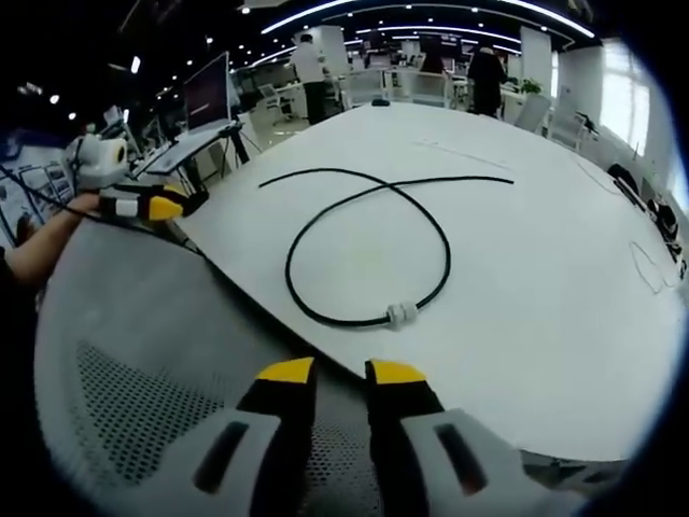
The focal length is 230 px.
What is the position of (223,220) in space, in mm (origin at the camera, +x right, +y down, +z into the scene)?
(-261, -89, 437)

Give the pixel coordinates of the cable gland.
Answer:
(401, 312)

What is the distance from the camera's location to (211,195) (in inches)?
21.25

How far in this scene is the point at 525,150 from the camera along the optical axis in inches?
20.33

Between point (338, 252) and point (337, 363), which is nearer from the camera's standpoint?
point (337, 363)

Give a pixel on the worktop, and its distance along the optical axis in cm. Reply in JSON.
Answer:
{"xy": [538, 280], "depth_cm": 23.5}

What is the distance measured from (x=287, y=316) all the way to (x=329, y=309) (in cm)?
5.3

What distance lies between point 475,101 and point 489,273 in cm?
282.0

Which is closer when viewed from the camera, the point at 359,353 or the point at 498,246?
the point at 359,353

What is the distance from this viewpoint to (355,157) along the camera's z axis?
1.730ft

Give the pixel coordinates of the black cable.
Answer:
(327, 209)

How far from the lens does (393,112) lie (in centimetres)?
82.8

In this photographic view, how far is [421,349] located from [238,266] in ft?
0.954

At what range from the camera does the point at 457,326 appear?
0.224 m

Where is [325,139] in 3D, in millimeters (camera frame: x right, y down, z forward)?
(-61, -393, 658)

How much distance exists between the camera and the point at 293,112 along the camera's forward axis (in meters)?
4.047

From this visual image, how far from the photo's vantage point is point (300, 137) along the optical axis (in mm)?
722

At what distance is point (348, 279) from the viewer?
0.955ft

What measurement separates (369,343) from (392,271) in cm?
9.9

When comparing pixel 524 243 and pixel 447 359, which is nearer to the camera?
pixel 447 359
